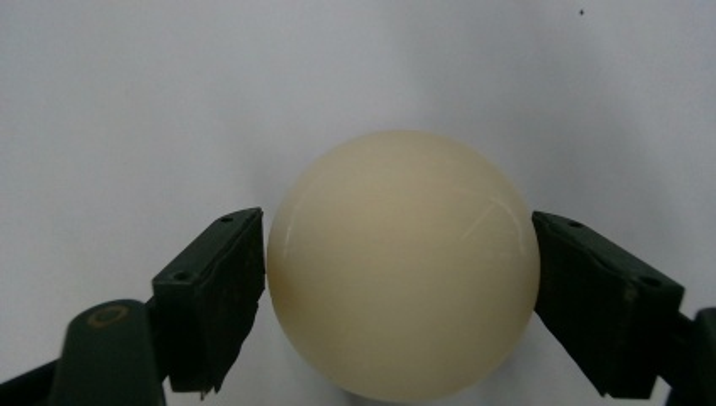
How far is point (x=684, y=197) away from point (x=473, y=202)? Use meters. about 0.087 meters
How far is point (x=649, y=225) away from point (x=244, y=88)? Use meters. about 0.136 meters
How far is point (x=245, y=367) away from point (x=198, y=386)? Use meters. about 0.057 meters
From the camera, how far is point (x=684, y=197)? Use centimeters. about 11.4 centimeters
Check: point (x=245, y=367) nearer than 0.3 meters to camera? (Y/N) Y
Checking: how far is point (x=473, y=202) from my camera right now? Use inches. about 3.0 inches
